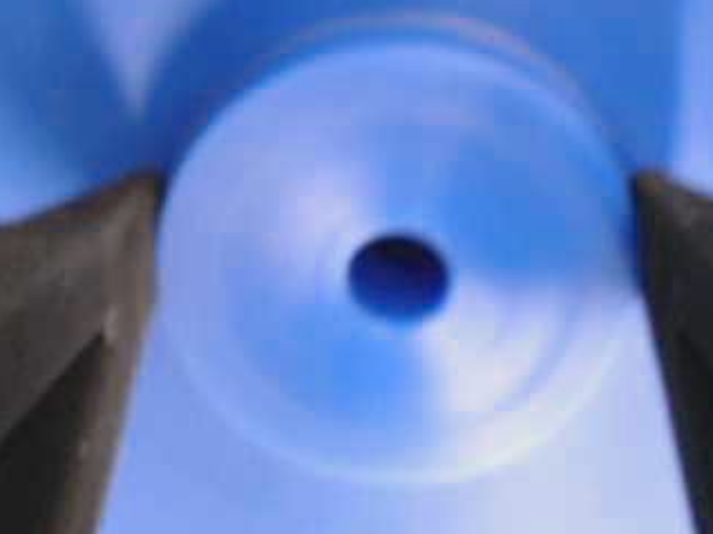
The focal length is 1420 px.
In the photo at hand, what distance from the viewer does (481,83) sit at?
0.506ft

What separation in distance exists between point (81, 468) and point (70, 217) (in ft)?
0.08

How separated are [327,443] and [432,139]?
1.47 inches

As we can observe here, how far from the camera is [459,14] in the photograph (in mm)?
161

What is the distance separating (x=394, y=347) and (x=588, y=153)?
3.1 centimetres

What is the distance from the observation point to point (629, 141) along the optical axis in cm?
16.4

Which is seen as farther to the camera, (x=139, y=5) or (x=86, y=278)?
(x=139, y=5)

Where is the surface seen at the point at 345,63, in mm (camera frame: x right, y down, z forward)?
(-1, -22, 154)

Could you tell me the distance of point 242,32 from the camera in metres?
0.16

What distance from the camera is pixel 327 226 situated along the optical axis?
6.27 inches

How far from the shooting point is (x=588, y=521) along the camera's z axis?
175 mm

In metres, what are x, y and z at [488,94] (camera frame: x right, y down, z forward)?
(0.014, -0.019, 0.154)

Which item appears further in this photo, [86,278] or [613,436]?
[613,436]

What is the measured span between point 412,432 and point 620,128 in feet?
0.14

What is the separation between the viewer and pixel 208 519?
177mm

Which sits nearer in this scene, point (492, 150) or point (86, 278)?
point (86, 278)

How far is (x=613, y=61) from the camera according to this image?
0.532 ft

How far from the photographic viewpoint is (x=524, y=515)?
175mm

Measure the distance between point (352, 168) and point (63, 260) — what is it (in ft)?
0.13

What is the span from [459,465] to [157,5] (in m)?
0.06

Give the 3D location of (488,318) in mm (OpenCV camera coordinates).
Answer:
(15, 6, 161)
